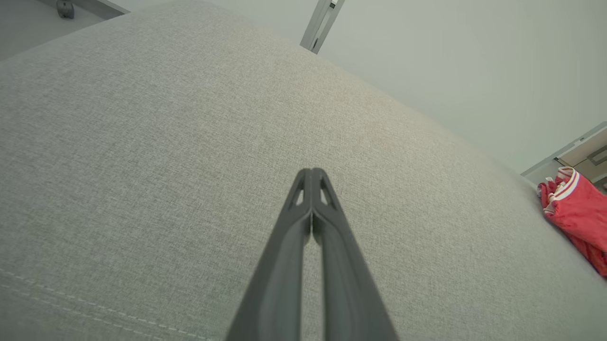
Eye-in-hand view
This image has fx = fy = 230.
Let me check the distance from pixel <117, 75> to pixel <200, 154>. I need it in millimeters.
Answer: Roughly 114 mm
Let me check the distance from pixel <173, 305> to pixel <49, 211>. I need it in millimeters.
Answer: Roughly 96 mm
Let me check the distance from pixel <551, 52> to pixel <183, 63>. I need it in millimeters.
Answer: Roughly 913 mm
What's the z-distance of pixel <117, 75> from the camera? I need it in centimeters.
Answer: Roughly 20.6 cm
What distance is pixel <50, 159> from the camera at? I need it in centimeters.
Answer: Roughly 14.8 cm
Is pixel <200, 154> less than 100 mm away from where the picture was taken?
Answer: No
